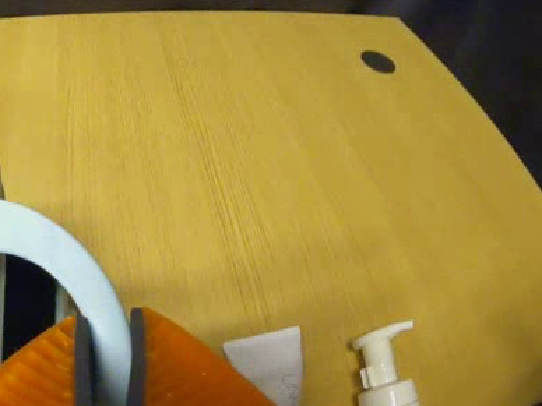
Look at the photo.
* **the surface at (130,123)/the suitcase handle @ (66,265) closer to camera:** The suitcase handle @ (66,265)
* **the surface at (132,345) observed depth:** 11.9 cm
* **the surface at (155,102) depth estimate:** 44.4 cm
